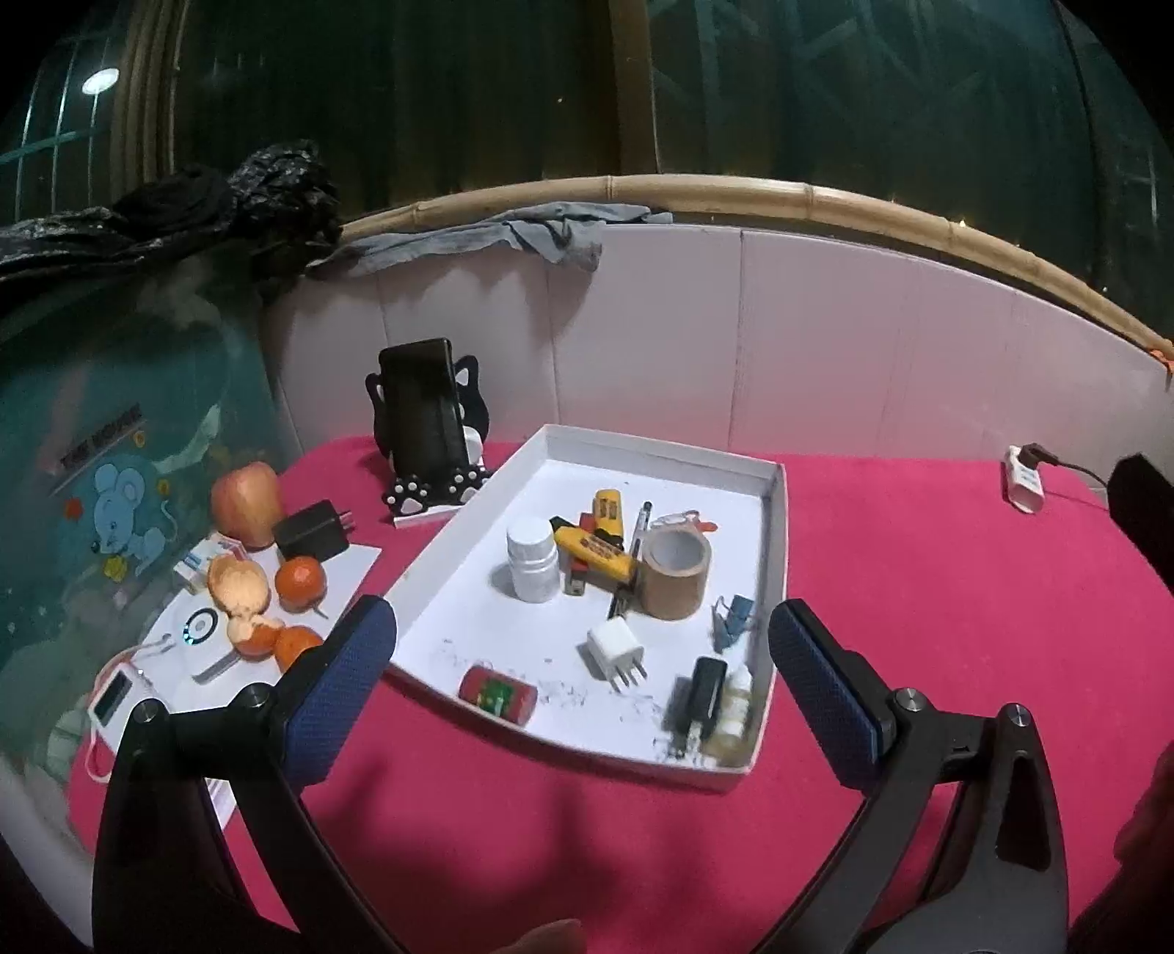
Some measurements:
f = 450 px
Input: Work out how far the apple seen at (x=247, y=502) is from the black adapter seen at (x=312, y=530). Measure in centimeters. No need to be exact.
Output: ~8 cm
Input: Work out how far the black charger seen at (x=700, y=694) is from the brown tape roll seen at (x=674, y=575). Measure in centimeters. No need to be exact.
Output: ~8 cm
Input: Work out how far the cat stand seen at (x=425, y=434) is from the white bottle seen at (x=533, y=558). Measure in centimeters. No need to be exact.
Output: ~18 cm
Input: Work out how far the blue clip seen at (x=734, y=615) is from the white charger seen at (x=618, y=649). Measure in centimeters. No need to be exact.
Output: ~8 cm
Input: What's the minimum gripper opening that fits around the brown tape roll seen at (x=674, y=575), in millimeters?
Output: My estimate is 48 mm.
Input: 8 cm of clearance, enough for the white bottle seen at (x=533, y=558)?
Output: yes
